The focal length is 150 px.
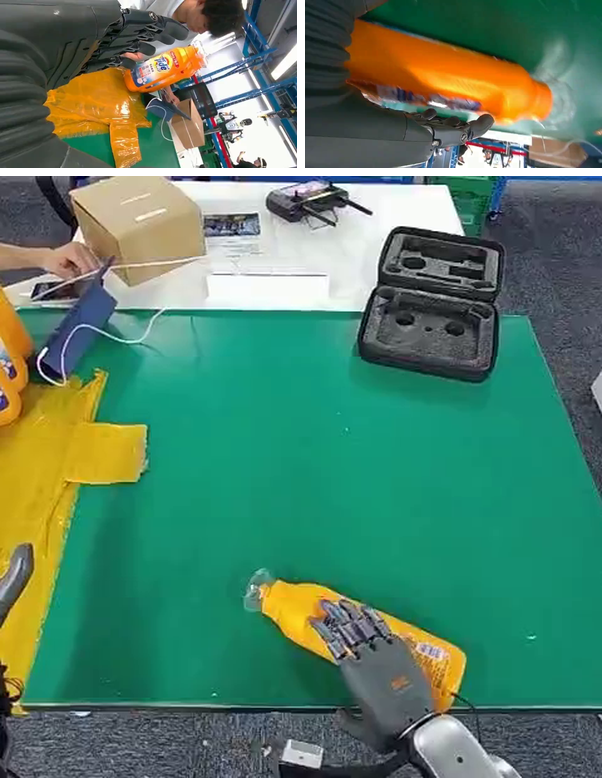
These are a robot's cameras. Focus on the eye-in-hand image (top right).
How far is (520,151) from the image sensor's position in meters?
1.963
